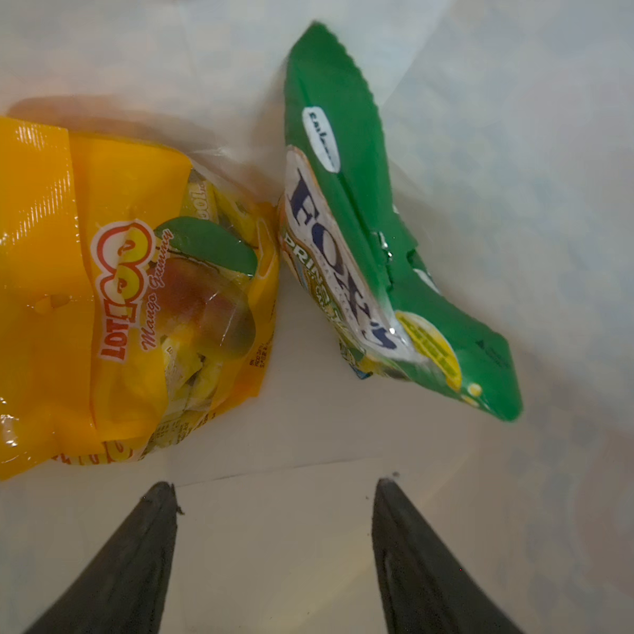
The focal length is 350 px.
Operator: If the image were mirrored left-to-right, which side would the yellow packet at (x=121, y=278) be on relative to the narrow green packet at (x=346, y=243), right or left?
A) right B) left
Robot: A
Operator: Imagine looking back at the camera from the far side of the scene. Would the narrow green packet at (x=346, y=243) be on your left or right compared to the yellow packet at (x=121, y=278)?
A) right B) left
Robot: B
